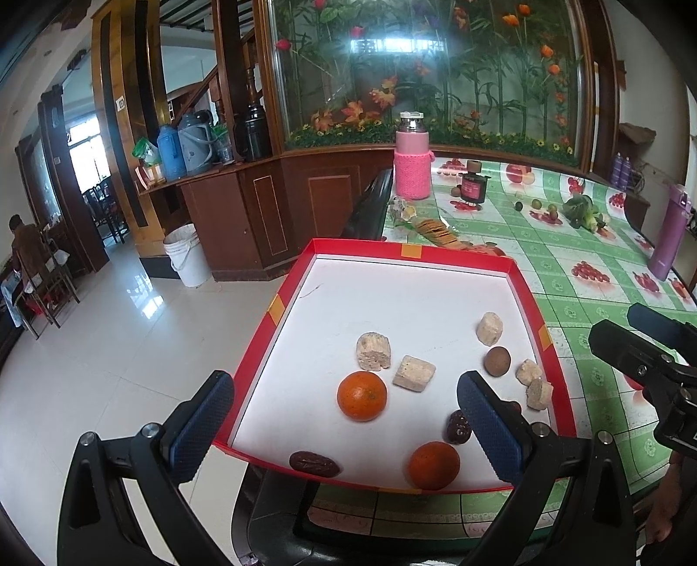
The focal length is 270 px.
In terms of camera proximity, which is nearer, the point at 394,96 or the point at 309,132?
the point at 394,96

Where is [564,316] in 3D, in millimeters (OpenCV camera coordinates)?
(266, 27, 246)

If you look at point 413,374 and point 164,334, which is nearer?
point 413,374

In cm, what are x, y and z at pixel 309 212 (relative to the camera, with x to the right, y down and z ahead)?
(-21.0, -46.7, 147.2)

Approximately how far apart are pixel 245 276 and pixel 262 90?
1119 mm

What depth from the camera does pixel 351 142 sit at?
1220 millimetres

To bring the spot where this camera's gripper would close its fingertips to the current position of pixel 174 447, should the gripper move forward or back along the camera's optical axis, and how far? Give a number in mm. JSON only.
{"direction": "back", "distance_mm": 74}

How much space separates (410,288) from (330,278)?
0.09 m

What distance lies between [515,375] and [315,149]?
1345mm

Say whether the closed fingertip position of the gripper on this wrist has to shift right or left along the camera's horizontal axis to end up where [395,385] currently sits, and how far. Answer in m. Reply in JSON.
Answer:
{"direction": "right", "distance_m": 0.040}

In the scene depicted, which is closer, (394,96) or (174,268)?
(394,96)

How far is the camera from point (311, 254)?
329 millimetres

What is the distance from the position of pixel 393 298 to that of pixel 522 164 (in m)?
1.32

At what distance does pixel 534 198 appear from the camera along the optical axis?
0.53 m

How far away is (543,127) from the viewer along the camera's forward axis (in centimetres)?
97.5

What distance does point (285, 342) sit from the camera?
9.46 inches

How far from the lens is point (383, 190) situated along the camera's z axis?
56.7 cm

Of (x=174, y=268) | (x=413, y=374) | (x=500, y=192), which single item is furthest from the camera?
(x=174, y=268)

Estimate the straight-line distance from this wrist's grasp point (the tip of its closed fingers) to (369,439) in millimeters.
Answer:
79

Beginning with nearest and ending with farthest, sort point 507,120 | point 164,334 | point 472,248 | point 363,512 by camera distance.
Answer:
point 363,512, point 472,248, point 507,120, point 164,334

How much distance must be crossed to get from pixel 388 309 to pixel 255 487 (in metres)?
0.20

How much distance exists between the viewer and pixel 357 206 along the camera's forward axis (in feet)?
1.79

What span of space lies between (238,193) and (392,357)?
4.357 ft

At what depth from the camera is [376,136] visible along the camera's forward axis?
119.2cm

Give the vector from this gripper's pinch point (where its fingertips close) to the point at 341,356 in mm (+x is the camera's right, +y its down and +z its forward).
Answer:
(-4, 19, 96)

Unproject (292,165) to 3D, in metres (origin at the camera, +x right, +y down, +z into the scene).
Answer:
(-0.284, -0.685, 1.291)

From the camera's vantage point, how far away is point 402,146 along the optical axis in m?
0.47
